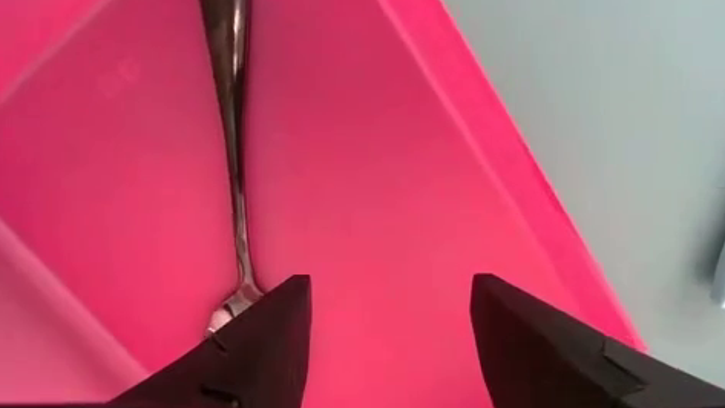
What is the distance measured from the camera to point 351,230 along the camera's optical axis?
0.18m

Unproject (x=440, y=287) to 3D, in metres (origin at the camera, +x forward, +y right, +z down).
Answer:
(0.187, 0.029, 0.031)

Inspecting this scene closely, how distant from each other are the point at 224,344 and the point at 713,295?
18.4 cm

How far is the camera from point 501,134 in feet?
0.55

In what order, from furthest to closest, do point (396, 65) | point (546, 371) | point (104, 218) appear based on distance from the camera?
point (104, 218) > point (396, 65) > point (546, 371)

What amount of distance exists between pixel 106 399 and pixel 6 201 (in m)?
0.09

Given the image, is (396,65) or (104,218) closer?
(396,65)

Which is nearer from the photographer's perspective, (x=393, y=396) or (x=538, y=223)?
(x=538, y=223)

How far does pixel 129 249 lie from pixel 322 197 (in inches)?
3.11

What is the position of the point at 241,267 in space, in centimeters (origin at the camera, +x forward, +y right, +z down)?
(18.8, -4.6, 2.4)

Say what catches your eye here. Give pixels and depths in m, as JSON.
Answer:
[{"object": "dark metal spoon", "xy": [232, 114], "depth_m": 0.168}, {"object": "pink tray", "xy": [374, 128], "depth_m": 0.169}]

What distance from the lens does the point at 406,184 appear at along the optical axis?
0.572 feet

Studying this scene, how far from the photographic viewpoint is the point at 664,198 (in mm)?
172

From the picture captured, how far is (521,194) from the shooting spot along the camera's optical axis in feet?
0.57

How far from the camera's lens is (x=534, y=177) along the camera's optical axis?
17.2cm

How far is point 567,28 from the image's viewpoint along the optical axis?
157mm

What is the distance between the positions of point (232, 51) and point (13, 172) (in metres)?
0.10

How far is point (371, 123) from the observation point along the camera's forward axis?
6.63 inches
